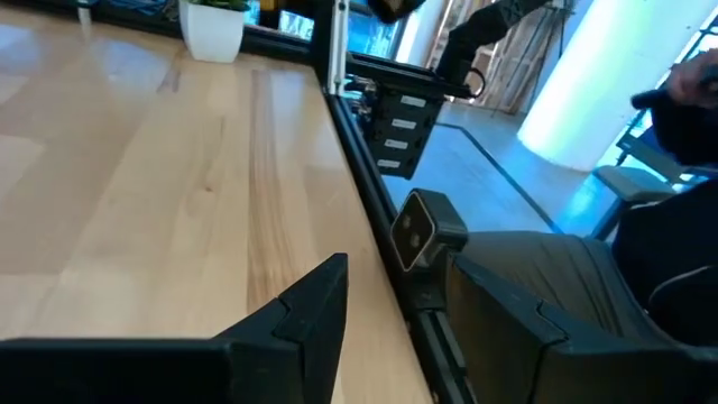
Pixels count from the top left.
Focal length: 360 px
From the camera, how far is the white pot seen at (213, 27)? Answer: 17.6 inches
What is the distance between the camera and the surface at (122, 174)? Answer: 10.4 inches
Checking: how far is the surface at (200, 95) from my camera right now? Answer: 15.5 inches
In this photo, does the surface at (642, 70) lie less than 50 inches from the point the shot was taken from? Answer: no
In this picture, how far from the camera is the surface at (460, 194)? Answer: 85.3 inches
